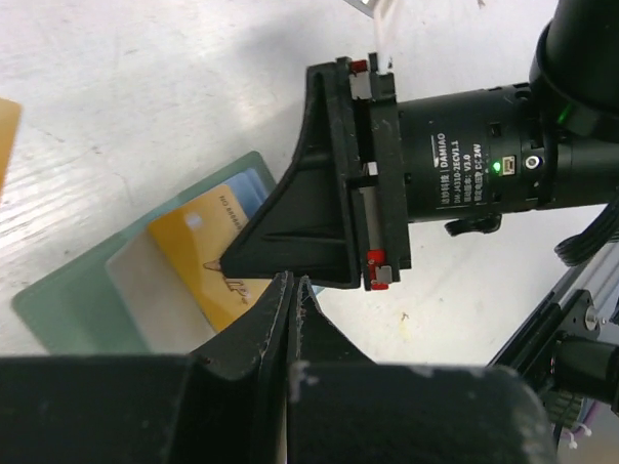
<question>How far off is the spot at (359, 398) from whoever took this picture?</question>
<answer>Around 31mm.</answer>
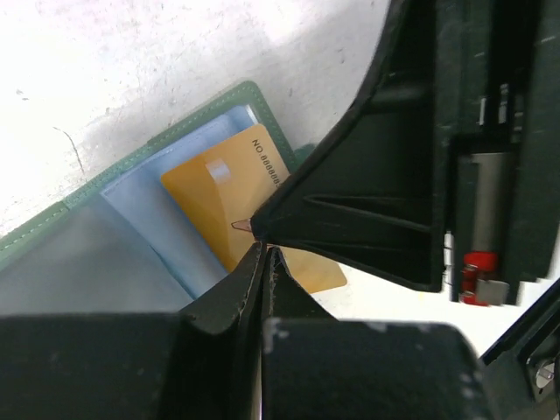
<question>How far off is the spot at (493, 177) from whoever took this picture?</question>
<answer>Around 81mm.</answer>
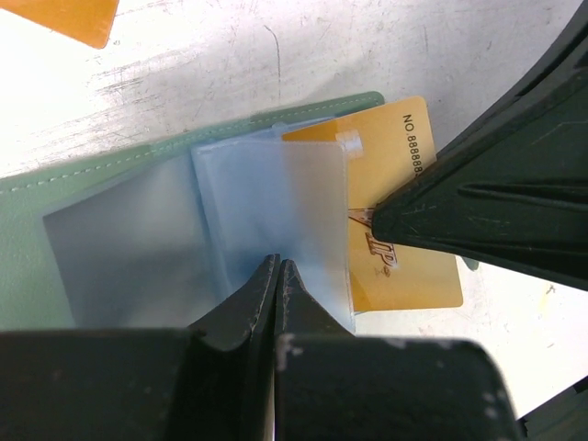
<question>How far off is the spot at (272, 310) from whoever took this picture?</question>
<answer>Around 93mm.</answer>
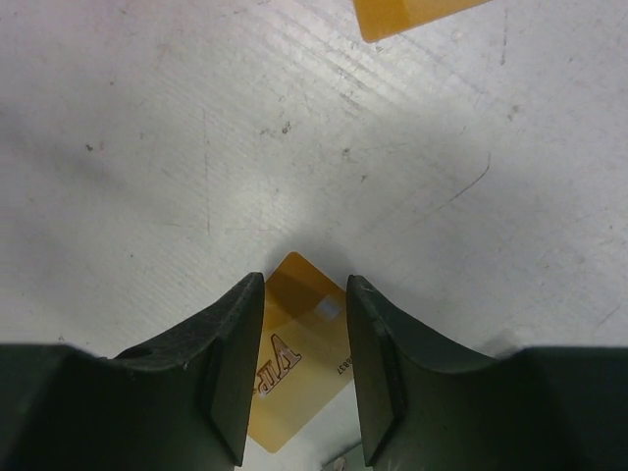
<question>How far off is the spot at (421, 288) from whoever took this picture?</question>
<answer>Around 146mm.</answer>
